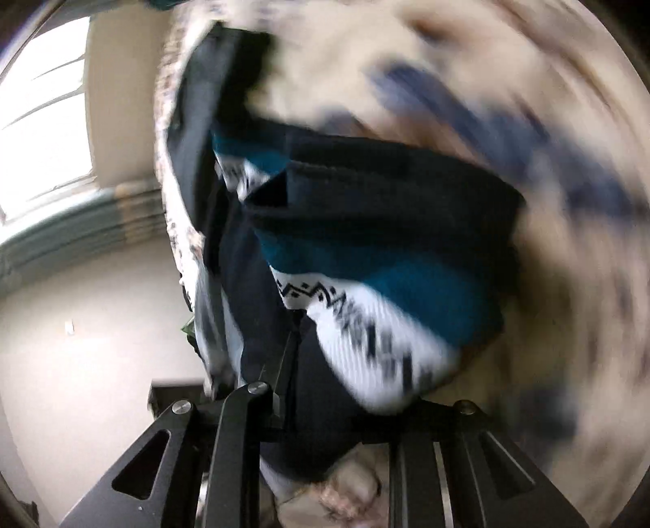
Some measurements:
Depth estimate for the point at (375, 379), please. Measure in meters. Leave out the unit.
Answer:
0.065
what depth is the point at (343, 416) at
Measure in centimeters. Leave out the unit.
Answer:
6.8
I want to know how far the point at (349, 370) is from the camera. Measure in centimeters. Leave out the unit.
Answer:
7.1
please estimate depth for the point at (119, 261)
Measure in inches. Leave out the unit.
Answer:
62.3
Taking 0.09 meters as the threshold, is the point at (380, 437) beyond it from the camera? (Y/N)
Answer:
N
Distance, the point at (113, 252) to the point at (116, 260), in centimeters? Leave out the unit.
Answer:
9.0
